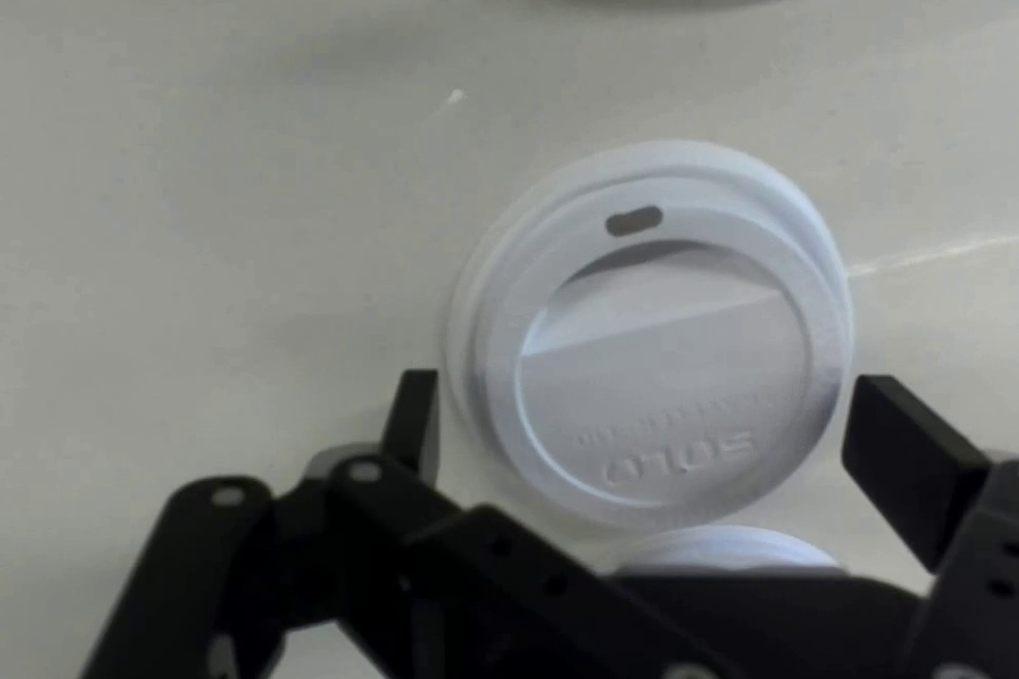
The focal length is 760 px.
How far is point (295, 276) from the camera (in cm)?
17.2
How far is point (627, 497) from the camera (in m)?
0.174
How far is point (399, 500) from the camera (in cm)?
10.8
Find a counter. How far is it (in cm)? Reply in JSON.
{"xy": [90, 295], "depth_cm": 17.3}
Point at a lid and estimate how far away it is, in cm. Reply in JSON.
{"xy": [660, 347], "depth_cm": 16.4}
